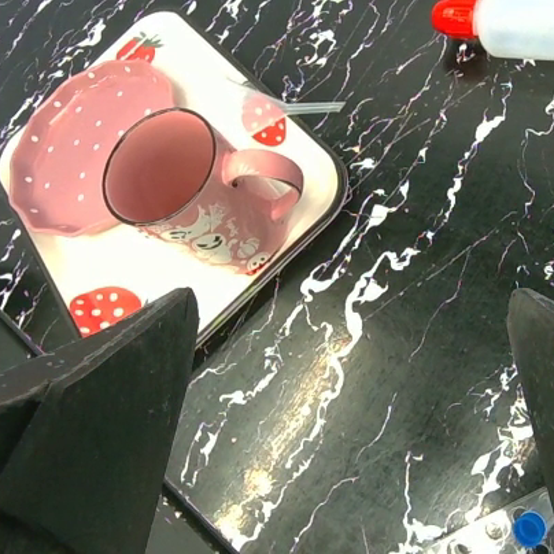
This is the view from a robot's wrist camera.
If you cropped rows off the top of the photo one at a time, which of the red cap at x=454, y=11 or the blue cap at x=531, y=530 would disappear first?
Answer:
the red cap
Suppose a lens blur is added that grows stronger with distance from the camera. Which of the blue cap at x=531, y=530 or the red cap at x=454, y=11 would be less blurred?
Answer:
the blue cap
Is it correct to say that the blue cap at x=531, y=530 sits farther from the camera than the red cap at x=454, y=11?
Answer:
no
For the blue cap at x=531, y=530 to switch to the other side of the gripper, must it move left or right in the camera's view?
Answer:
left
